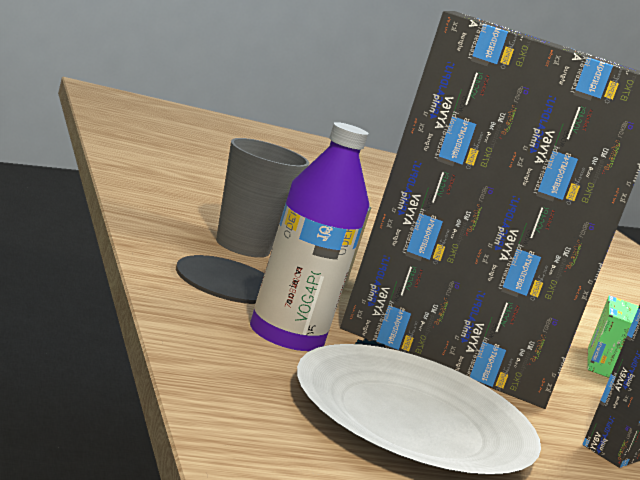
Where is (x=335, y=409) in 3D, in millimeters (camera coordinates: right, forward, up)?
(11, 799, -125)

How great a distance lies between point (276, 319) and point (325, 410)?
0.15 m

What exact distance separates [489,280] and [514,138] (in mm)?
126

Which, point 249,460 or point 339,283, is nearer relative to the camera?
point 249,460

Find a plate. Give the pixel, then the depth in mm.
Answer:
(418, 408), 866 mm

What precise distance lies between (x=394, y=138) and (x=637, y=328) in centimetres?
325.2

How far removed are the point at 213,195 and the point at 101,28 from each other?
6.893 feet

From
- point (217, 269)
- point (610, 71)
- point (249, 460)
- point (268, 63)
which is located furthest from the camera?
point (268, 63)

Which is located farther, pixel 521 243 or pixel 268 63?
pixel 268 63

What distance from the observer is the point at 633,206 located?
5.13 meters

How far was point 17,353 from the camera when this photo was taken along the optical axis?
210.3 centimetres

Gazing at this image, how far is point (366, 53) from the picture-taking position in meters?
3.85

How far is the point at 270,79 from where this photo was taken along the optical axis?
12.006 ft

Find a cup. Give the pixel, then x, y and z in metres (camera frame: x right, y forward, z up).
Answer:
[255,195], at (-0.065, 1.086, 0.045)

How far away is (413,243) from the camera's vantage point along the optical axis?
0.96m

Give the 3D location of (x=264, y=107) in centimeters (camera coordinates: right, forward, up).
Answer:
(-19.0, 369.2, 45.3)

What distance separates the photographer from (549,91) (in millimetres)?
899

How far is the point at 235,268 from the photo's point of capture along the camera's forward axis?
1054 millimetres

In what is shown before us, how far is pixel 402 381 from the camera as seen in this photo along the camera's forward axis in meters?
0.90
